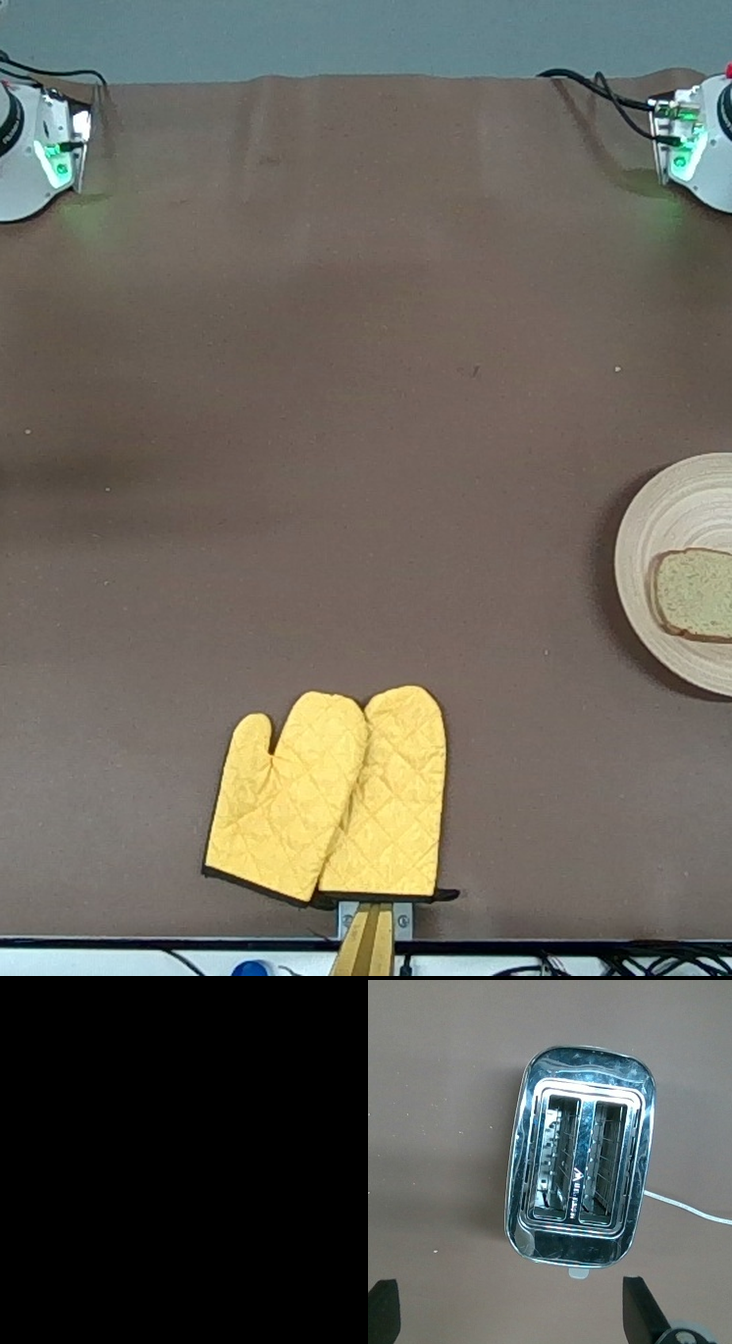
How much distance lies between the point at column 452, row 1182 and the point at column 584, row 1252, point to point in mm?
~262 millimetres.
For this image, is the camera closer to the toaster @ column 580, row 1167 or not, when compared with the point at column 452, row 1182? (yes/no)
Yes.
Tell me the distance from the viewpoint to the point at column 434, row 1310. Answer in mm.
~620 millimetres.
